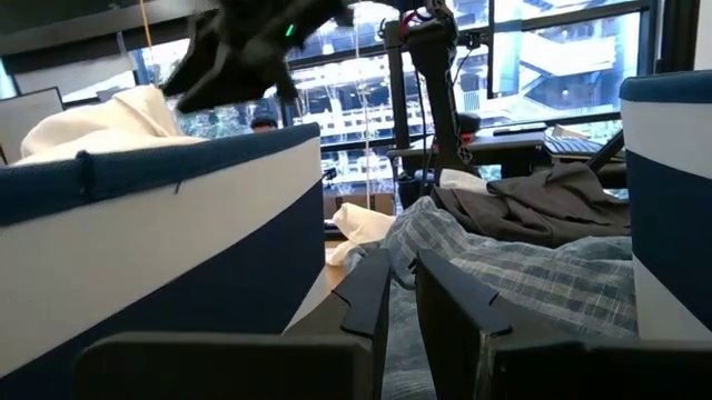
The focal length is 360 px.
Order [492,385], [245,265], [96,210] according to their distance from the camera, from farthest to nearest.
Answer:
[245,265] → [96,210] → [492,385]

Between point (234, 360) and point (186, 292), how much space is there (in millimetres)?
77

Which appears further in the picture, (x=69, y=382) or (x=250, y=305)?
(x=250, y=305)

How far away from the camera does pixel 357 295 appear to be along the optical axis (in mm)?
74

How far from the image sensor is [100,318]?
0.078m

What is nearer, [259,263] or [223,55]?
[259,263]

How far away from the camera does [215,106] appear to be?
34.1 centimetres

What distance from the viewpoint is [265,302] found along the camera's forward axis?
0.502ft

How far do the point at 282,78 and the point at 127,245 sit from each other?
0.872 feet

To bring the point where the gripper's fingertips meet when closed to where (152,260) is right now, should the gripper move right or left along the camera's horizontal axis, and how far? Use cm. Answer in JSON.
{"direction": "left", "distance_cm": 6.2}

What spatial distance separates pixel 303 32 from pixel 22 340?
1.195 ft

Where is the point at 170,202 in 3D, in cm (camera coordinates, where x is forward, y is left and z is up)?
(9.3, 4.9, 0.0)

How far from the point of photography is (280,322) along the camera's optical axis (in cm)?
17.3

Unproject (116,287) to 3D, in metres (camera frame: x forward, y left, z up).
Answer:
(0.081, 0.055, -0.019)

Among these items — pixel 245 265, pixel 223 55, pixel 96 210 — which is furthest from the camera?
pixel 223 55

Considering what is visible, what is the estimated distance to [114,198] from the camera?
0.077 meters

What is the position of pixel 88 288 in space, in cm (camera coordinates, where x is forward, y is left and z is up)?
(7.4, 5.6, -1.8)

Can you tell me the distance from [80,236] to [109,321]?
2.2cm

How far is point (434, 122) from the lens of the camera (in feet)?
2.286

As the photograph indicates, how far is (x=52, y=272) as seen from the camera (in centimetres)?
6.7

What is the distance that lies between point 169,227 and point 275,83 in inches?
10.21

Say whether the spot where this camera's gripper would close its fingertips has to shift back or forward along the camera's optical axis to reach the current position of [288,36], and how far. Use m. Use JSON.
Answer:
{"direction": "forward", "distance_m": 0.247}

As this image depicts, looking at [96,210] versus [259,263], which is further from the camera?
[259,263]

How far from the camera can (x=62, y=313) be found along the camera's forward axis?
69 millimetres

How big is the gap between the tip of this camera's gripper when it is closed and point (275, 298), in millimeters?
76

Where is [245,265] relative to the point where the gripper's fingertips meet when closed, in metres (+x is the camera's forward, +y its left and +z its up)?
(0.024, 0.052, -0.004)
